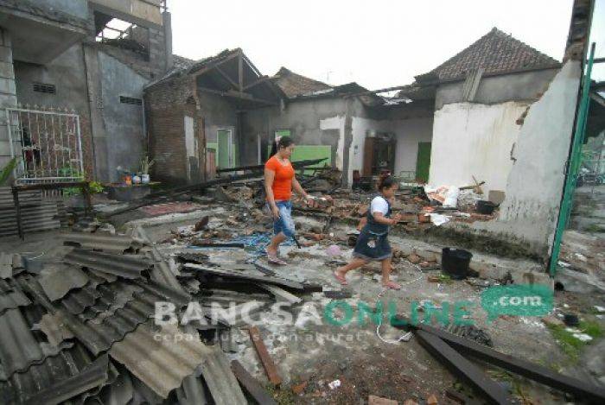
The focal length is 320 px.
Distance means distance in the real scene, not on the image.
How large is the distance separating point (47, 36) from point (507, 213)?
34.1 ft

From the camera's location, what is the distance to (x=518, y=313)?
375 cm

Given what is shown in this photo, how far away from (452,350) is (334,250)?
9.97 ft

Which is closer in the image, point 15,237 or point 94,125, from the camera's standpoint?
point 15,237

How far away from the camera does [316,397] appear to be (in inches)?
92.8

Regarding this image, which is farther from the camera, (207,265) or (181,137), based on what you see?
(181,137)

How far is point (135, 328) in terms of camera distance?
2396 millimetres

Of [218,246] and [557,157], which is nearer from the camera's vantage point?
[557,157]

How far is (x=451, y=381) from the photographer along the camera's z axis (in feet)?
8.45

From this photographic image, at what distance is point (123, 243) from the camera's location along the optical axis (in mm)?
3584

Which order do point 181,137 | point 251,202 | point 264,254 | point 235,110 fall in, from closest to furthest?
point 264,254
point 251,202
point 181,137
point 235,110

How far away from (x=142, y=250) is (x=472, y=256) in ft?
15.0

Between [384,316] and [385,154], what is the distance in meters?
14.1

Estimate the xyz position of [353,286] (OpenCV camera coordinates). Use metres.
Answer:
(0.70, 1.15, 4.34)

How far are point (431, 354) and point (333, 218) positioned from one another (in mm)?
4685

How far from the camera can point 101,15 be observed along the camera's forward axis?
1162cm

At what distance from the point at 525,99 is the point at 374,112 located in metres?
6.87

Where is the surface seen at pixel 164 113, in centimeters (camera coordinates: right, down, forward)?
(-523, -338, 1207)

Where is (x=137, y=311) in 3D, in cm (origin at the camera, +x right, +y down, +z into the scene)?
(-134, 89, 259)

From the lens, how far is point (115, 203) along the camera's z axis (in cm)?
966

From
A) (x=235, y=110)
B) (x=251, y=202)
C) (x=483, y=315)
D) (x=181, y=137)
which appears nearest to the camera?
(x=483, y=315)

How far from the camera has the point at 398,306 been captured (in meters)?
3.80

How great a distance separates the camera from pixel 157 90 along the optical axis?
39.8 ft
